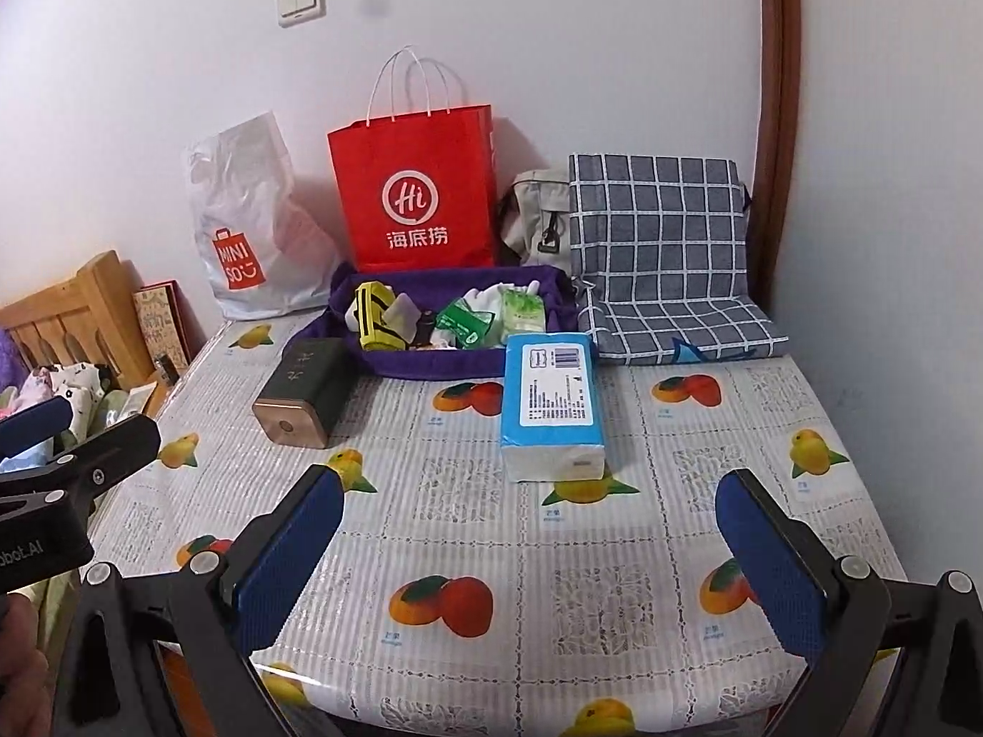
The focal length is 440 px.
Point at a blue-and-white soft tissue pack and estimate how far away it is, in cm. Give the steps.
Location: (552, 412)
Edges: (502, 411), (599, 405)
Size in pixels = sqrt((599 - 502)^2 + (411 - 405)^2) = 97 px
Real size ≈ 8.8 cm
Distance = focal length * real size / size in pixels = 440 * 8.8 / 97 = 39.9 cm
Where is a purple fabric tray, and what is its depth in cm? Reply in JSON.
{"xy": [408, 362], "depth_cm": 50.3}
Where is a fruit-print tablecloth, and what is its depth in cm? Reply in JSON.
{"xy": [594, 573], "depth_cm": 31.5}
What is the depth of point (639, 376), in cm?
50.3
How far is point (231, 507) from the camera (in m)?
0.358
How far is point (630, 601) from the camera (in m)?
0.292
